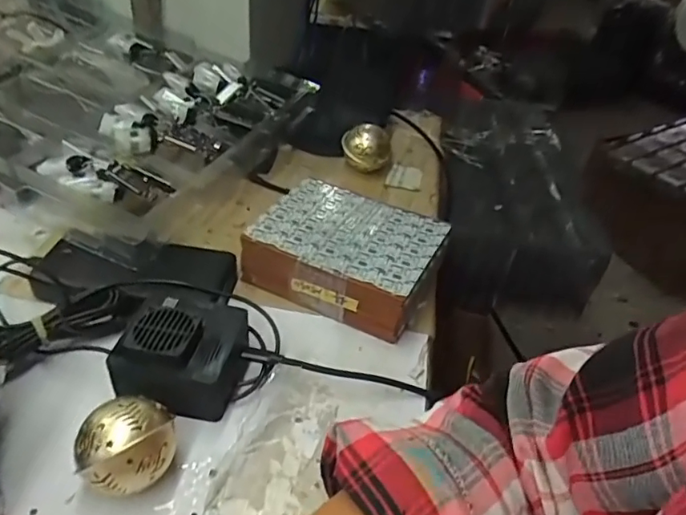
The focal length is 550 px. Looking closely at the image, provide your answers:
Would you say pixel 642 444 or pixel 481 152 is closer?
pixel 642 444

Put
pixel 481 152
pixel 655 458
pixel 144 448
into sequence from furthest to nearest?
pixel 481 152 > pixel 144 448 > pixel 655 458

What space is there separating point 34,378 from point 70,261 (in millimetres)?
112

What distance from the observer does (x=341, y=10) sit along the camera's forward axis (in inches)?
46.20

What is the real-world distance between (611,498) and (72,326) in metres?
0.362

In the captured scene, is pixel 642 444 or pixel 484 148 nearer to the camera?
pixel 642 444

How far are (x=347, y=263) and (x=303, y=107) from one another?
12.19 inches

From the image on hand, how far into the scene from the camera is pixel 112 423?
310mm

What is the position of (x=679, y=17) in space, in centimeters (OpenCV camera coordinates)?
(146.8, -104.5, 239.2)

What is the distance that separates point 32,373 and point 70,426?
0.192 feet

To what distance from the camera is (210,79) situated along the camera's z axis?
0.665 metres

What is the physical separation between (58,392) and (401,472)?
0.254 metres

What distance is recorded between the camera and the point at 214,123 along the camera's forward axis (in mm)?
600

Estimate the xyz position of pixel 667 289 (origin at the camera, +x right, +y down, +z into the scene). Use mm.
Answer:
(961, 94, 1628)

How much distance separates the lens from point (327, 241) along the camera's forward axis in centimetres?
46.1

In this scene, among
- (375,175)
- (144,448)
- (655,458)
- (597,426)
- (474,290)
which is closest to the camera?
(655,458)

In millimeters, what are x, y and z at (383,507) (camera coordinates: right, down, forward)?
(19, 119, 262)

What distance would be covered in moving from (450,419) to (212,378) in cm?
15.3

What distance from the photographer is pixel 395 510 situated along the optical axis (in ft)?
0.860

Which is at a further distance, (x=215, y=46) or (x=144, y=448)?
(x=215, y=46)

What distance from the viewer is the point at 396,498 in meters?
0.266

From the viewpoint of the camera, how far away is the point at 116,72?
675mm

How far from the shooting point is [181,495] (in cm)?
33.8
